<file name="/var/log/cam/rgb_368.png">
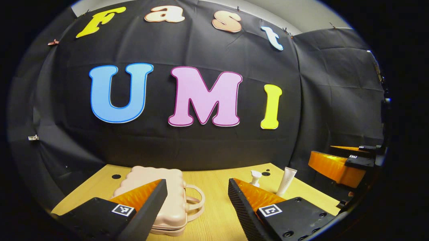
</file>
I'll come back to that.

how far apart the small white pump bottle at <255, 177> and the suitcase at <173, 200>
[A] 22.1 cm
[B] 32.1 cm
B
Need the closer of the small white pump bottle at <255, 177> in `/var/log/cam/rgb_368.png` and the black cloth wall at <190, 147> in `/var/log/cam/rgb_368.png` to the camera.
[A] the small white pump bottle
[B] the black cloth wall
A
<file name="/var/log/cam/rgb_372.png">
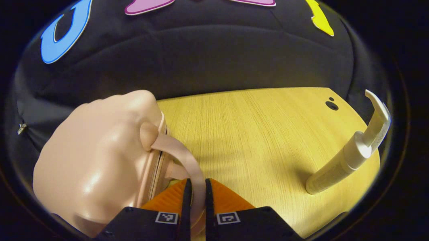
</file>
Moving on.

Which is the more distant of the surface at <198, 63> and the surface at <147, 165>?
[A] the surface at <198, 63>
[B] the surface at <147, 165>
A
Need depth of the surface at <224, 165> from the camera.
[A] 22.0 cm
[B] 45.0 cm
A
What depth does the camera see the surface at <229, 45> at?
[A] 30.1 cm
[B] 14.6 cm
A
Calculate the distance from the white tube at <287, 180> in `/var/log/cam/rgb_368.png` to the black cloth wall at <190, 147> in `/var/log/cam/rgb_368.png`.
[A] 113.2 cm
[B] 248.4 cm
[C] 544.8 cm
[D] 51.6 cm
D
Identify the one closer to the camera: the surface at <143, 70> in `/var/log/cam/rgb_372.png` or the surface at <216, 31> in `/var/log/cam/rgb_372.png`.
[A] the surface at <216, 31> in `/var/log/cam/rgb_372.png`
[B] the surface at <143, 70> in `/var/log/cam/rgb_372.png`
A
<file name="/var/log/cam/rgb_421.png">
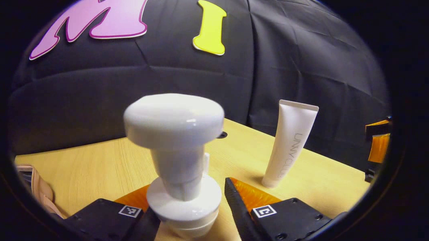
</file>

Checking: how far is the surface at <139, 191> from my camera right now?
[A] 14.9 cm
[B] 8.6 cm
B
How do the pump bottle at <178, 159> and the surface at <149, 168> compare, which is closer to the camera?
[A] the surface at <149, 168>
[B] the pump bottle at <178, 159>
B
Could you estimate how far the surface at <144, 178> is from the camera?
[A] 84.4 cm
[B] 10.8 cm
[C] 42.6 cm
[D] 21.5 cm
D
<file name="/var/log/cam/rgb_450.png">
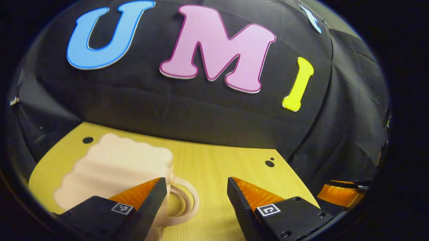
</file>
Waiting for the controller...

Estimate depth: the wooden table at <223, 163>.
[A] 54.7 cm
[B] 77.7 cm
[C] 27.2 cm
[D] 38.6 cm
A
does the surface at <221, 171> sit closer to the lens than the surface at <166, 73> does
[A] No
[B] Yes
A
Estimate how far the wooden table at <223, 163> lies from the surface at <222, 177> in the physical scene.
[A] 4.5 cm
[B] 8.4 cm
B
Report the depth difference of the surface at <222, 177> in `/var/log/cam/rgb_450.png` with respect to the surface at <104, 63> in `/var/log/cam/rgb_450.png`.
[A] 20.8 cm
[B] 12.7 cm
A
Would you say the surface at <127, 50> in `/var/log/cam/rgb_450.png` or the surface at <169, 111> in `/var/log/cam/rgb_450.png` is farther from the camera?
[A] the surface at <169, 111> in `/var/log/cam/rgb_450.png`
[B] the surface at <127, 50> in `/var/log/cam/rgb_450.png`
A
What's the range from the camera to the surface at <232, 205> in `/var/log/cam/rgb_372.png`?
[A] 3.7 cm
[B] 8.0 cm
B
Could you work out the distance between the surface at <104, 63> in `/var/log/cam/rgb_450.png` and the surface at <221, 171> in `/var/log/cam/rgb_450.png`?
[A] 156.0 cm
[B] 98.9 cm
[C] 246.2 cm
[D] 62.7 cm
D
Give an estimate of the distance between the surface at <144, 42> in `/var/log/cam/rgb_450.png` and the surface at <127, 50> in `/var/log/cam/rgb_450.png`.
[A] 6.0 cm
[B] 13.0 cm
A
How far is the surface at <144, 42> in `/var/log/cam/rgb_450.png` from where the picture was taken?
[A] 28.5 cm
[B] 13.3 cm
A
